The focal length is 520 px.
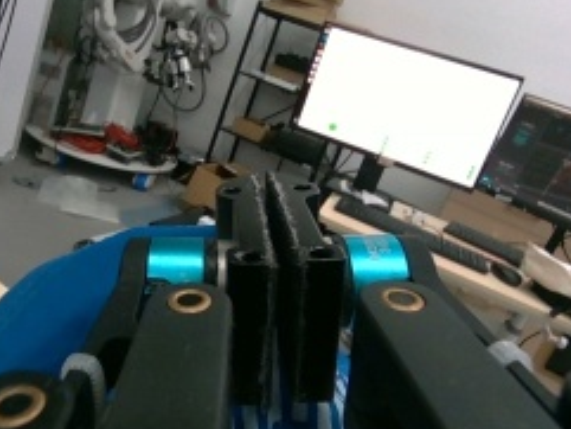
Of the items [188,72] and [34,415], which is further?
[188,72]

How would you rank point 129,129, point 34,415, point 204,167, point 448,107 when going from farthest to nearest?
1. point 129,129
2. point 204,167
3. point 448,107
4. point 34,415

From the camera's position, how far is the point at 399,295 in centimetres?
7.5

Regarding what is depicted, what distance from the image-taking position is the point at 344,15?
314.0cm

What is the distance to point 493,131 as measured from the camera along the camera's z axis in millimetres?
1644

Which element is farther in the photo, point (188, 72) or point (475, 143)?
point (188, 72)

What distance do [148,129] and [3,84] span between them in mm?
1198

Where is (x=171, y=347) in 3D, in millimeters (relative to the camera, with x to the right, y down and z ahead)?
(-14, 16, 60)

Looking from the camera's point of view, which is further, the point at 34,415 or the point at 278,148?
the point at 278,148

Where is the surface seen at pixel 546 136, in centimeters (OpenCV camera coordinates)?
(78.1, -24.0, 168.8)

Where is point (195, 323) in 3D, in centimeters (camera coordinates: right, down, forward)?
(-1.2, 1.4, 6.5)

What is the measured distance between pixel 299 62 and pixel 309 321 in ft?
10.87

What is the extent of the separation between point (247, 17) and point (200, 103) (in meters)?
0.65

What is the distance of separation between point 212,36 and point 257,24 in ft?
1.02

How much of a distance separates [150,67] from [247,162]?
92.9 cm

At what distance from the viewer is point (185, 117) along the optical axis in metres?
3.61

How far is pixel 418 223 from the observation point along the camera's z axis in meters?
1.70

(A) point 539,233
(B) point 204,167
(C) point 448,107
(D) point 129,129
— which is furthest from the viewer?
(D) point 129,129

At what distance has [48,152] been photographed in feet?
9.31

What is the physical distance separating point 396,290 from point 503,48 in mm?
3144

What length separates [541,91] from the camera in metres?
2.85

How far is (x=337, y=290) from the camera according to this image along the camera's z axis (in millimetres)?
87

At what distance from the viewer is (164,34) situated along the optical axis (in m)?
3.18
